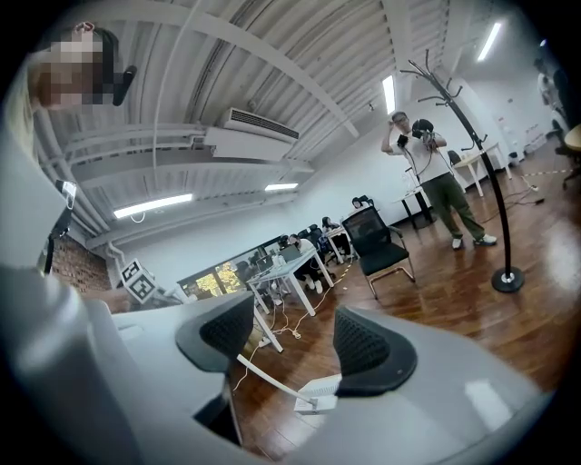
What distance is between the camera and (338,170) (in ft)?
12.305

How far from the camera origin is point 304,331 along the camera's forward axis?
4.637ft

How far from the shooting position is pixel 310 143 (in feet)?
10.074

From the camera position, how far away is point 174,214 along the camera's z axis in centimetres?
216.6

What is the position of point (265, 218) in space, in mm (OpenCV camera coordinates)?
(-873, -307, 4506)

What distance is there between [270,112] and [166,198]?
1974 mm

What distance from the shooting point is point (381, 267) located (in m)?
1.170

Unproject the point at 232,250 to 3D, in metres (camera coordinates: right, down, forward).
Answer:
(-1.545, 0.592, 3.419)

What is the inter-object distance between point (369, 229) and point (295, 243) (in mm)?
1254

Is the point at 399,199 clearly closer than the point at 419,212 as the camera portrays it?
Yes

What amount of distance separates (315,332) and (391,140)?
421.2 centimetres

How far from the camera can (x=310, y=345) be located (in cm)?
115.4

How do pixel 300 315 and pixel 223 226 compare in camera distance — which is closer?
pixel 300 315

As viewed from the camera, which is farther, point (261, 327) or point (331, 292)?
point (331, 292)

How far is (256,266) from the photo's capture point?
279.5 cm

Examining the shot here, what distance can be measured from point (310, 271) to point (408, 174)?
9.541 feet

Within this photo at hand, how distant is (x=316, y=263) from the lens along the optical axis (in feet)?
7.642

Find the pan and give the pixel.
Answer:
(318,397)
